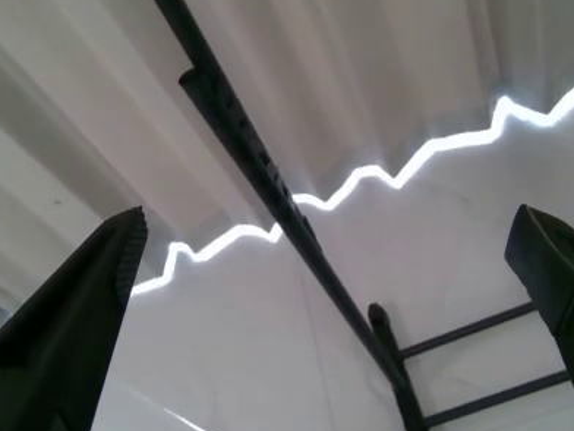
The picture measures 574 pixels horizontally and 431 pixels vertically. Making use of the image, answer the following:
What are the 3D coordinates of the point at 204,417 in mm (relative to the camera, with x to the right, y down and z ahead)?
(-180, 438, 1005)

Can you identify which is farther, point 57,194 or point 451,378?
point 57,194

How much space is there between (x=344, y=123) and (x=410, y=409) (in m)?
0.589

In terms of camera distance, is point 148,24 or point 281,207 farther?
point 148,24

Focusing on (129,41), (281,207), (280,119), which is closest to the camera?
(281,207)

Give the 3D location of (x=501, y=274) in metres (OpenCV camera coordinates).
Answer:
(0.434, 0.121, 0.949)

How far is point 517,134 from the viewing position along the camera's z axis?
3.667 ft

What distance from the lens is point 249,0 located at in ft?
2.773

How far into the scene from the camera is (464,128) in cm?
106.0

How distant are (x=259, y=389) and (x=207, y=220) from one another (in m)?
0.408

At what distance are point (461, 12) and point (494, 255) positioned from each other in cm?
48.2

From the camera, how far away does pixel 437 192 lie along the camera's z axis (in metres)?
1.119

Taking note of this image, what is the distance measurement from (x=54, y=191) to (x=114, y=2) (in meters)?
0.432

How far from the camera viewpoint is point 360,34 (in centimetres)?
90.1

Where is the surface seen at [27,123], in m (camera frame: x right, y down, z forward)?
(-0.503, -0.176, 0.919)

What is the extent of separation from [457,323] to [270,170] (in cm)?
62.1

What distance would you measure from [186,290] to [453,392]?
2.319 feet

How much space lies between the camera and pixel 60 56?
0.842 meters

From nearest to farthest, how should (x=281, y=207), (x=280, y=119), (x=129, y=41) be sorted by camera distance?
(x=281, y=207) → (x=129, y=41) → (x=280, y=119)

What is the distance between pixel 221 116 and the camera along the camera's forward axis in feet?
1.365

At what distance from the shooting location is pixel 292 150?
1.057 m

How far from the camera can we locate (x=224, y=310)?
116.3cm
